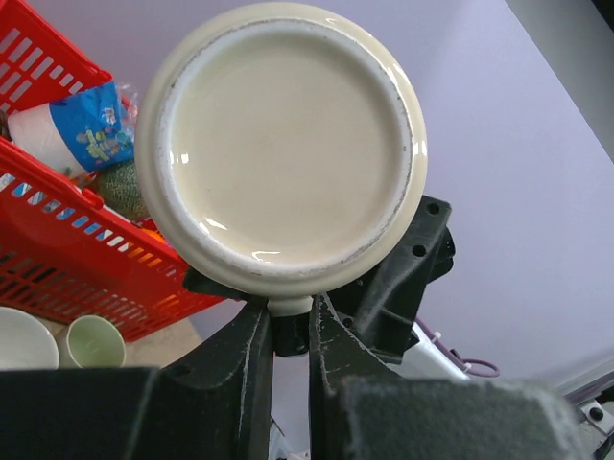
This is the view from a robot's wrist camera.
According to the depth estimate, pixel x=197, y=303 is 60.2 centimetres from the camera.
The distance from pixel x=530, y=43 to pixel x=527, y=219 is 33.1 centimetres.
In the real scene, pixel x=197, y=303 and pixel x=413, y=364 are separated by 35.7 centimetres, point to point.
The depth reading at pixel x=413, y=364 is 40.8 centimetres.
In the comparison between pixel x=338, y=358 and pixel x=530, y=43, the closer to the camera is pixel x=338, y=358.
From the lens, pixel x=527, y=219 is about 74.2 centimetres away.
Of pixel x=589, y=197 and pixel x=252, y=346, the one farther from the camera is pixel x=589, y=197.
